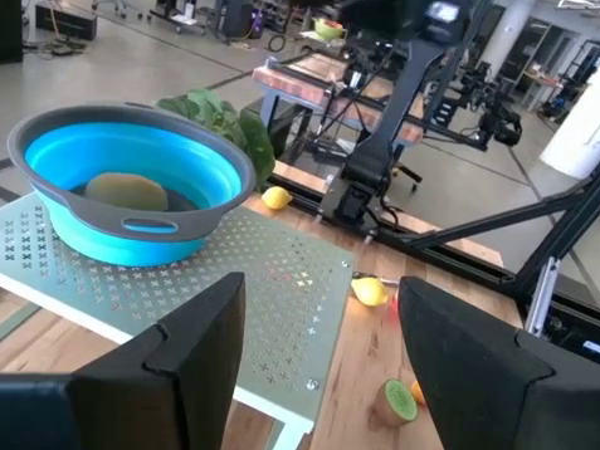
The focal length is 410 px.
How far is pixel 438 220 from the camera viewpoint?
9.149ft

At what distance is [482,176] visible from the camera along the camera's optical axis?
152.40 inches

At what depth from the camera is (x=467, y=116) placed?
7.006ft

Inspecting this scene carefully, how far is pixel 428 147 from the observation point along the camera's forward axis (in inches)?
162.76

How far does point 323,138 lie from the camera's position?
2879 millimetres

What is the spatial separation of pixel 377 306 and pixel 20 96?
2989 mm

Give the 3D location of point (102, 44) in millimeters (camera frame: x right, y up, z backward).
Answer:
(-1974, 1802, -3979)

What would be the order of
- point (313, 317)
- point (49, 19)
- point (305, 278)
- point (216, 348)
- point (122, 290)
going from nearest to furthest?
point (216, 348) < point (122, 290) < point (313, 317) < point (305, 278) < point (49, 19)

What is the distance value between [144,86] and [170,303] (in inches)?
136.93

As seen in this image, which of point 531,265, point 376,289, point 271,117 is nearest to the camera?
point 376,289

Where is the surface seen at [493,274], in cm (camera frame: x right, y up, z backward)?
(39.2, -10.1, -83.7)

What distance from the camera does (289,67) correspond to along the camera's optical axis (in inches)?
75.75

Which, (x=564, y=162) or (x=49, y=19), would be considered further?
(x=564, y=162)

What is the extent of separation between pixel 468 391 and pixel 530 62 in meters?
5.37

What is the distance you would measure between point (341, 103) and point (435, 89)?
0.46m

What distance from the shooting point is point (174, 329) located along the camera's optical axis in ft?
0.24

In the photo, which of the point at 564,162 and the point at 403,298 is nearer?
the point at 403,298

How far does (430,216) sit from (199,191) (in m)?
2.57

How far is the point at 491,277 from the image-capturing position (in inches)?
32.34

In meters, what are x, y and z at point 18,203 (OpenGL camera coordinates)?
(-0.259, 0.020, -0.362)

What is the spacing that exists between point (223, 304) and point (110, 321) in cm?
24.6

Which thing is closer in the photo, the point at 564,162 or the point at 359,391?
the point at 359,391

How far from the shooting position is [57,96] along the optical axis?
2787 millimetres
